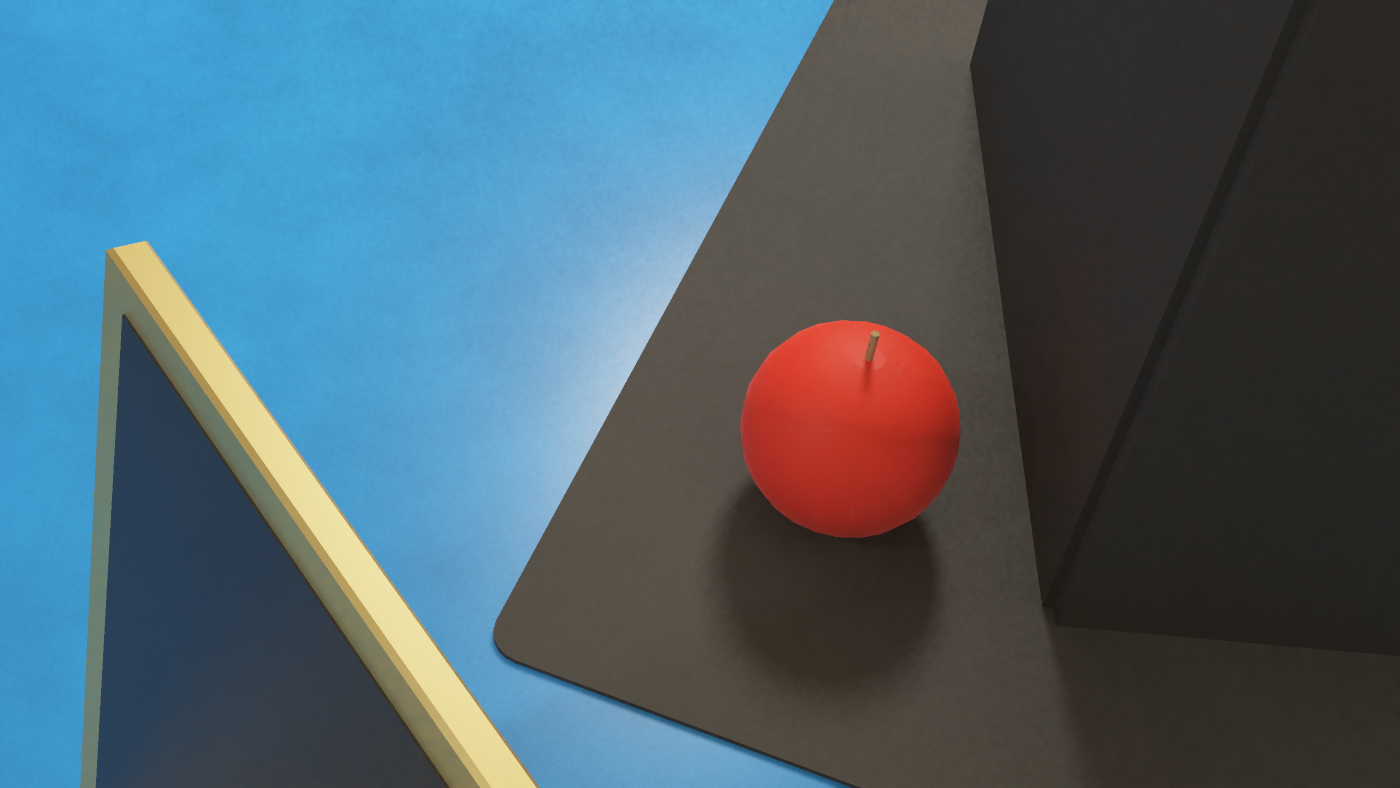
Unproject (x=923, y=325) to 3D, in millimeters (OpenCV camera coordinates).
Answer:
(77, -24, 669)

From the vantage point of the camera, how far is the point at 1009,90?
701 millimetres

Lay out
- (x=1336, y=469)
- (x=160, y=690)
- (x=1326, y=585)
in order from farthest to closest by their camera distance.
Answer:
(x=1326, y=585), (x=1336, y=469), (x=160, y=690)

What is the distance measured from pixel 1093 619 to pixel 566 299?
0.206 meters

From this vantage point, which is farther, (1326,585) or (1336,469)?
(1326,585)

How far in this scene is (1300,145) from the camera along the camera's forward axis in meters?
0.450

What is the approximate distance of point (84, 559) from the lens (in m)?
0.559

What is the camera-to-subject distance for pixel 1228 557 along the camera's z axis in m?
0.560

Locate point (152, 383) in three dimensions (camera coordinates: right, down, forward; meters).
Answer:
(-0.098, -0.002, 0.348)

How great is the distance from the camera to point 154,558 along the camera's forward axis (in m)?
0.372

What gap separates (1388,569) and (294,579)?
362 millimetres

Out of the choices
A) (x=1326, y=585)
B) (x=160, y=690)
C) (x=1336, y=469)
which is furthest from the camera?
(x=1326, y=585)

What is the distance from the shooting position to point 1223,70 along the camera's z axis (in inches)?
18.56

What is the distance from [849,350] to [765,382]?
2.7 cm

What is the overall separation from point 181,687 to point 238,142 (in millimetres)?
352

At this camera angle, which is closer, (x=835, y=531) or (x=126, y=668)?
(x=126, y=668)

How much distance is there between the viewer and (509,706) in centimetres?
54.3

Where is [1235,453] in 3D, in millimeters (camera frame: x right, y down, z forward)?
(146, 16, 528)

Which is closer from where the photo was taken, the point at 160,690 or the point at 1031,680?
the point at 160,690

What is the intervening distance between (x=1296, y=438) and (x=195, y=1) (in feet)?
1.475

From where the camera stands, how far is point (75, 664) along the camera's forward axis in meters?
0.535

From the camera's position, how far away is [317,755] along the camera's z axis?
1.085 feet

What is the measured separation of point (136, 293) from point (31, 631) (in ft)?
0.755
